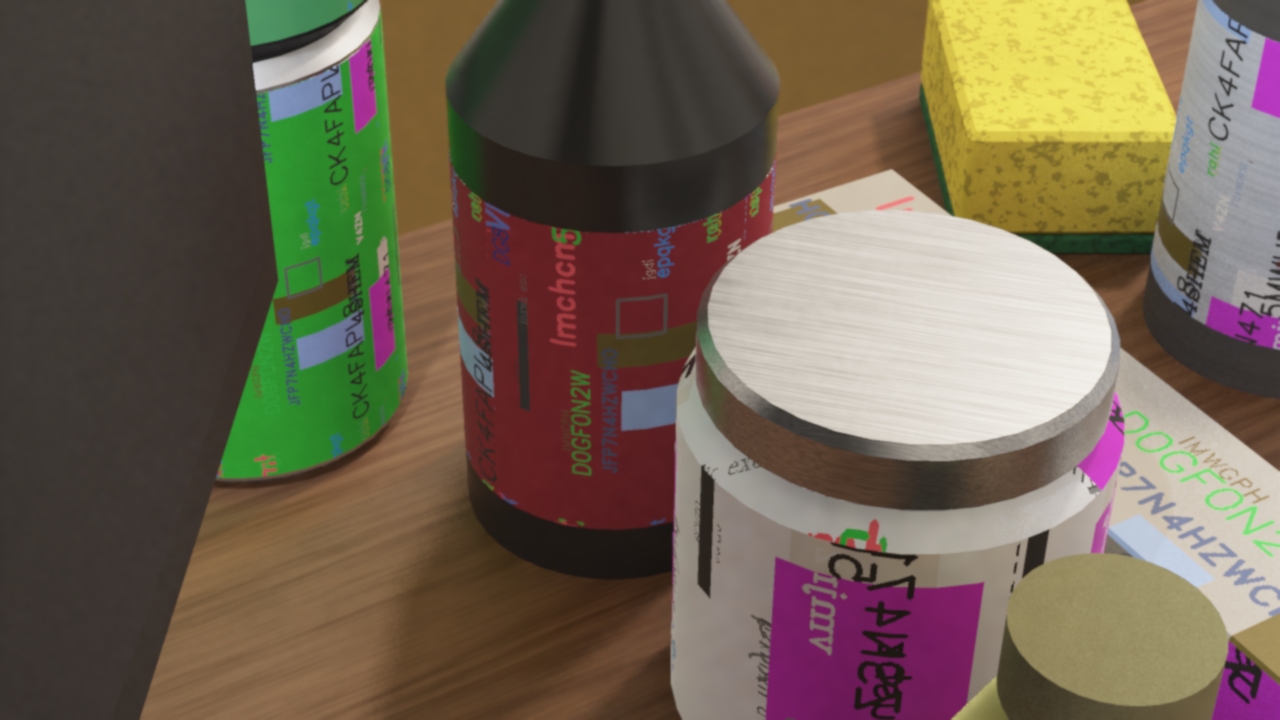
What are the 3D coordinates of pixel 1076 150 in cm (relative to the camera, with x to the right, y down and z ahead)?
(11.6, -5.5, 54.9)

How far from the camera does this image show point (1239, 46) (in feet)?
1.56

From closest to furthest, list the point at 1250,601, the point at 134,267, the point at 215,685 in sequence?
the point at 134,267
the point at 1250,601
the point at 215,685

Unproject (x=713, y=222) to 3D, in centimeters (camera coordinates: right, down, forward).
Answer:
(1.5, -2.8, 41.5)

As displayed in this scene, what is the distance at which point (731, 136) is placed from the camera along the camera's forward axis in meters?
0.41

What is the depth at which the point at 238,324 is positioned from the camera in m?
0.32

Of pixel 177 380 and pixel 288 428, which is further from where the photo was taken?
pixel 288 428

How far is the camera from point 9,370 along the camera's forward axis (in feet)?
0.70

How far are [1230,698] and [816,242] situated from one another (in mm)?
120

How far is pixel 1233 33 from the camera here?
1.566 ft

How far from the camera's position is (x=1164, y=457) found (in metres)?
0.44

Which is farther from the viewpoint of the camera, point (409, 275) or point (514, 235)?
point (409, 275)

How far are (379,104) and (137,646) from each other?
213mm

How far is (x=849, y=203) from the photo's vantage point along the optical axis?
0.52 m

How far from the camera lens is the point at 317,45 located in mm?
434

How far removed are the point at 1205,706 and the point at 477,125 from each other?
0.633ft

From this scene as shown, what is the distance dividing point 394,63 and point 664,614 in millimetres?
2198

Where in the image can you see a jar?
(880,464)
